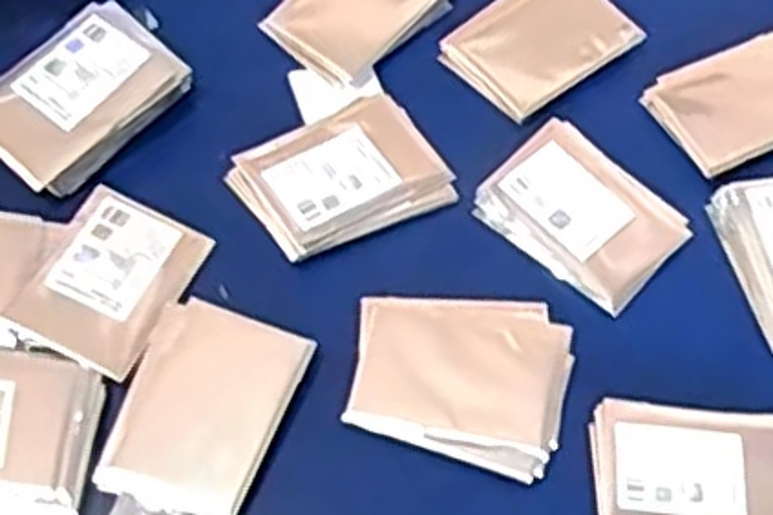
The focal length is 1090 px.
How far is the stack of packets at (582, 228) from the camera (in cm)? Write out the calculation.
Opposite edges: (507, 158), (653, 276)
Real span ≈ 10.5 cm
Apparent span = √((653 − 507)² + (276 − 158)²) = 188 px
Depth = focal length × real span / apparent span = 1090 × 10.5 / 188 = 60.9 cm
